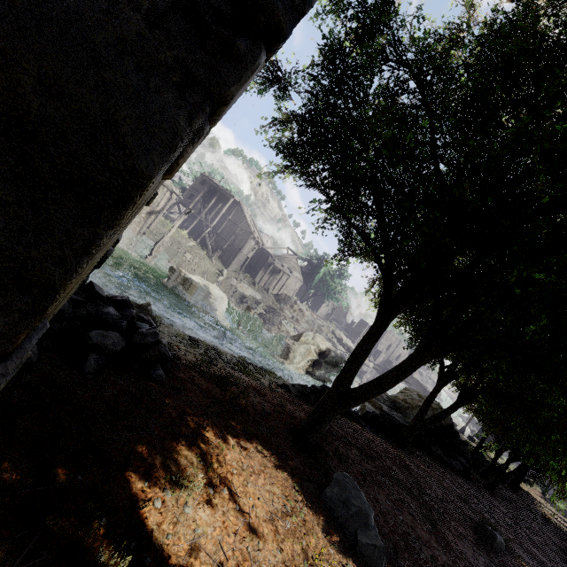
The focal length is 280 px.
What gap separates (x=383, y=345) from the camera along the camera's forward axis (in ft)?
259

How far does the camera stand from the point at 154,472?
132 inches

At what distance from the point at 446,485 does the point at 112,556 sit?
44.6 feet

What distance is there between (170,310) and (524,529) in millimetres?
20410

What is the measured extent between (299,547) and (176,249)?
34.0 metres

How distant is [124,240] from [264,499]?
2529 centimetres

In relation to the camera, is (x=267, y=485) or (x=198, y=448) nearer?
(x=198, y=448)

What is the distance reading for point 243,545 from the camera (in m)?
3.28

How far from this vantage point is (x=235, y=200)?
43.2m

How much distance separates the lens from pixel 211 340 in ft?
45.8

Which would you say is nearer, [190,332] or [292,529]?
[292,529]

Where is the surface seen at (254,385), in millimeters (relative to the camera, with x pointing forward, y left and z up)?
(8555, 869, -3088)

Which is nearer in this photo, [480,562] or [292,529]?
[292,529]

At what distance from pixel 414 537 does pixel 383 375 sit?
129 inches

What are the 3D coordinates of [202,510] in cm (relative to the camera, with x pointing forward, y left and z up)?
(333, 95, -267)

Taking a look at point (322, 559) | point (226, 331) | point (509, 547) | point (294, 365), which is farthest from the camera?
point (294, 365)

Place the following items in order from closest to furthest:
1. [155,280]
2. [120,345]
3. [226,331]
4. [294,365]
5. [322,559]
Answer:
[322,559], [120,345], [226,331], [155,280], [294,365]

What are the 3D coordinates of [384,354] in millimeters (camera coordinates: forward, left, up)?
(75750, -27104, -19056)

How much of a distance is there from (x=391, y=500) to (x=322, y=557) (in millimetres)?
3954

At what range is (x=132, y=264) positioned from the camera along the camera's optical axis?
68.0 feet

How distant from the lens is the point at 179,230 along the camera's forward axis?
3925 centimetres

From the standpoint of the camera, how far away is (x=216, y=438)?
185 inches

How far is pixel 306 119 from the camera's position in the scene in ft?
20.5
